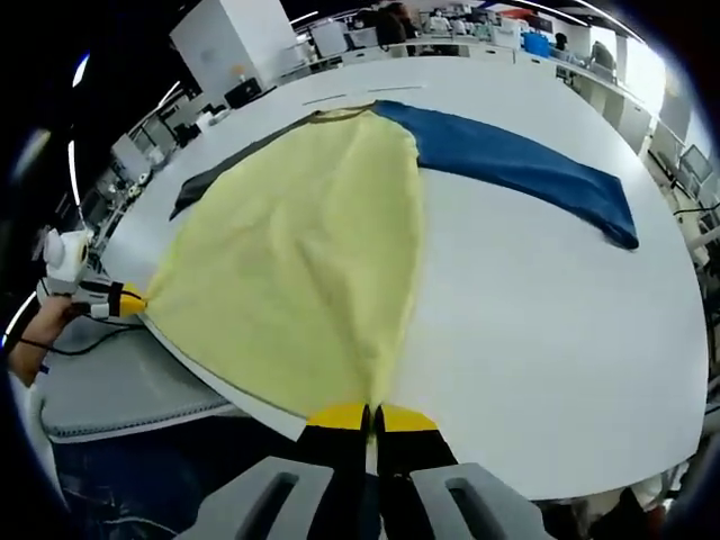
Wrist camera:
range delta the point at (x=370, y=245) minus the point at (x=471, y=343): 4.3 cm
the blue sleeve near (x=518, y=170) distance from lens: 16.3 cm
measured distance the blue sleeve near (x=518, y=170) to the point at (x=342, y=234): 16.8 cm
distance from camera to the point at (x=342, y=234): 17.4 cm
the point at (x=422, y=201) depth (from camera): 17.0 cm
